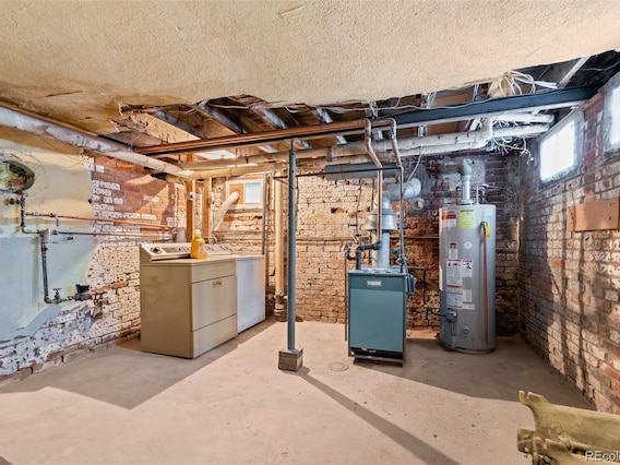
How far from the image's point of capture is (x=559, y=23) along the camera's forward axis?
148 cm

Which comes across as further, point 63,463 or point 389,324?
point 389,324

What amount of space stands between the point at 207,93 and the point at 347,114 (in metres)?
1.34

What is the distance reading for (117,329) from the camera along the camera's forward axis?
11.6 ft

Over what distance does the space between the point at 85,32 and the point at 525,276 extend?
441 centimetres

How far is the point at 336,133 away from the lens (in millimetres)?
2682

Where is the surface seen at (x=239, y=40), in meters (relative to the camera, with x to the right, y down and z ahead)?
(-0.37, -1.00, 1.61)

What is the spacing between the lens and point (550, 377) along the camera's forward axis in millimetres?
2681

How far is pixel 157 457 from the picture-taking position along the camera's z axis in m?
1.69

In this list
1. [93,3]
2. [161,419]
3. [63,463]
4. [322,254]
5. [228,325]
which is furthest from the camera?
[322,254]

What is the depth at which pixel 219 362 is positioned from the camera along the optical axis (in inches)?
117

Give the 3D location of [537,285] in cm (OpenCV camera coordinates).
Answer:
(235, 55, 324)

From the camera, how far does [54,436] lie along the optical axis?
73.3 inches

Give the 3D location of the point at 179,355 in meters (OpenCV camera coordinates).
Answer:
(-1.31, 1.24, 3.11)

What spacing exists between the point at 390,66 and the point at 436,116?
943 mm

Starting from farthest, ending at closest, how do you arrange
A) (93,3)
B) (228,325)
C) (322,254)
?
(322,254) → (228,325) → (93,3)

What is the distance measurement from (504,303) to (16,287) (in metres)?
5.08

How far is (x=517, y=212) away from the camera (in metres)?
3.81

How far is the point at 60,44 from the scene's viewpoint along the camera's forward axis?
1.64 metres

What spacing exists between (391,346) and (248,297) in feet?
6.50

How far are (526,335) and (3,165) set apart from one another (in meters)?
5.45

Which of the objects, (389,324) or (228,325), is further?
(228,325)
